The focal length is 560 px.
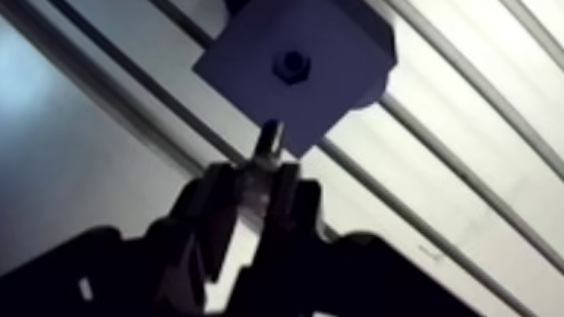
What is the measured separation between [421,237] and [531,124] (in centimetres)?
11.3

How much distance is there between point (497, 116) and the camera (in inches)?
13.43

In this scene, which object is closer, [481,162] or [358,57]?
[358,57]

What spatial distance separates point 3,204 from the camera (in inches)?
16.79

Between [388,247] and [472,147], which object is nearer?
[388,247]

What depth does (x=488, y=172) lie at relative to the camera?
0.36 metres

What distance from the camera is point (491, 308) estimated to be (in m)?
0.41

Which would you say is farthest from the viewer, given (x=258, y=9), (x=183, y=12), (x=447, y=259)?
(x=447, y=259)

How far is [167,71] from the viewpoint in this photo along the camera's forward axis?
0.36 meters

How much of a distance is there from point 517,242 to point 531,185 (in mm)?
48

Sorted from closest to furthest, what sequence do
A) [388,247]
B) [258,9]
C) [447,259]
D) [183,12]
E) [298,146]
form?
[388,247]
[258,9]
[298,146]
[183,12]
[447,259]

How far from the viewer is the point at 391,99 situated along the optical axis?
354 millimetres

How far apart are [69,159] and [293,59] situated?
0.20m

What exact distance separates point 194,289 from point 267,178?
51mm

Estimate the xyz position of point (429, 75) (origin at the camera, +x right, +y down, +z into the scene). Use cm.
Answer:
(9.1, -5.1, 33.7)

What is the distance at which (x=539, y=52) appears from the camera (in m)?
0.32

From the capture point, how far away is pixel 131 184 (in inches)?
15.51

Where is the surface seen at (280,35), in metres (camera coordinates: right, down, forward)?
(-0.001, -0.059, 0.269)

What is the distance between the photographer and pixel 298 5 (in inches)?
10.28

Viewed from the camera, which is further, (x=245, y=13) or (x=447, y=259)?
(x=447, y=259)

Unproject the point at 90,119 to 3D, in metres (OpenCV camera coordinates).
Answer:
(-0.134, -0.026, 0.374)

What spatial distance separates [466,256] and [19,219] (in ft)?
1.18

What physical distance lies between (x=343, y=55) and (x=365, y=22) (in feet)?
0.08
